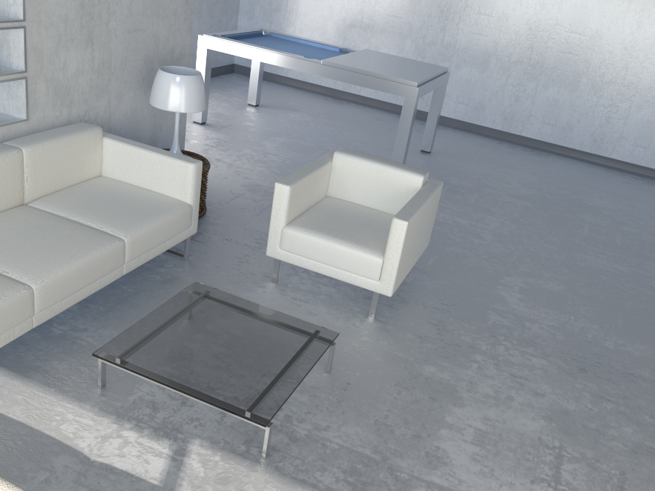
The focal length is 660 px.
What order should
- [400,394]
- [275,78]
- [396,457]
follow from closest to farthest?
[396,457] → [400,394] → [275,78]

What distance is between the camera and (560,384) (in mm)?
3252

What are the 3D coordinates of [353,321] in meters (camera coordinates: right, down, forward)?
(0.14, 0.40, 3.49)

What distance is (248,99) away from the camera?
23.5 feet

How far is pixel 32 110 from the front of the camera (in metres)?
3.49

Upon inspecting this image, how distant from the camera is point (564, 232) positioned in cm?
519

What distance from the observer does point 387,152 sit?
21.1 ft

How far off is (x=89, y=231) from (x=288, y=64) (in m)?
3.07

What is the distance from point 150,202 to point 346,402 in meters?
1.52

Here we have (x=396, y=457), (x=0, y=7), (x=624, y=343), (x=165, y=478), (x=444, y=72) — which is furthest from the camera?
(x=444, y=72)

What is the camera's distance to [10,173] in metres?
3.17

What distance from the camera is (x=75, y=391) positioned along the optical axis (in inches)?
106

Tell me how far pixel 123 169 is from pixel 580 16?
17.4 ft

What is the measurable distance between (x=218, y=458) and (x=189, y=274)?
141 centimetres

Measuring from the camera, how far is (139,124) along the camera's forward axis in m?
4.37

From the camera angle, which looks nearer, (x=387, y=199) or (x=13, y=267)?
(x=13, y=267)

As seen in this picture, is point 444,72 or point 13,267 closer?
point 13,267

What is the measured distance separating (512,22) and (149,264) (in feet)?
17.1

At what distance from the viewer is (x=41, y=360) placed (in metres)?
2.83

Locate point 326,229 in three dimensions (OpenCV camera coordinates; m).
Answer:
(0.00, -0.09, 3.56)

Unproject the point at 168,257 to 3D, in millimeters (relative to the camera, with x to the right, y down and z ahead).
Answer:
(-912, 70, 3808)

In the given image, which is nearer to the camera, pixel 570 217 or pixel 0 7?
pixel 0 7

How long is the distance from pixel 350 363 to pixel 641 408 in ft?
4.70
